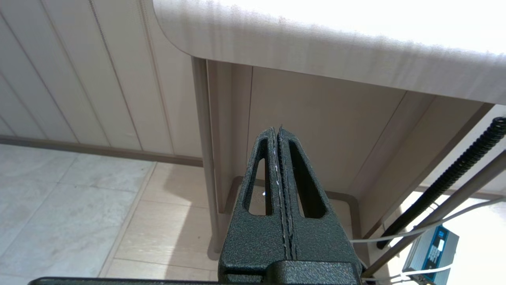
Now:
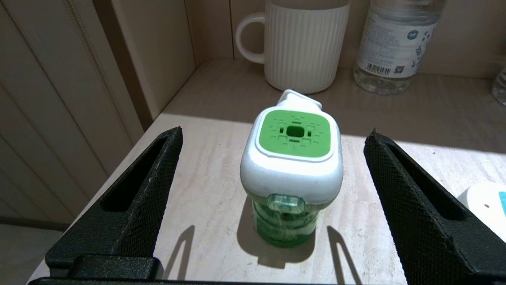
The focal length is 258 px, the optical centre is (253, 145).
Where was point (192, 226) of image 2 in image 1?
out of view
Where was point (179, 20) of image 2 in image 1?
out of view
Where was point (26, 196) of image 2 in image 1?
[27, 104]
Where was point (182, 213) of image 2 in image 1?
out of view
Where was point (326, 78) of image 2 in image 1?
out of view
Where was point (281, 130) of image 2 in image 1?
out of view
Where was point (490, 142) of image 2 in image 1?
out of view
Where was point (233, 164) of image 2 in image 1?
out of view
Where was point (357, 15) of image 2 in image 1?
out of view
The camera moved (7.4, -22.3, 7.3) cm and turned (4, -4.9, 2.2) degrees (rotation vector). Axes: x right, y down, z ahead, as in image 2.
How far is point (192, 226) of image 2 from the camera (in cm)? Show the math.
Match in image 1: out of view, so can't triangulate
Depth ≈ 18.2 cm
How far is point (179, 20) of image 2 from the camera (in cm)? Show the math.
Match in image 1: out of view, so can't triangulate
Depth ≈ 29.4 cm
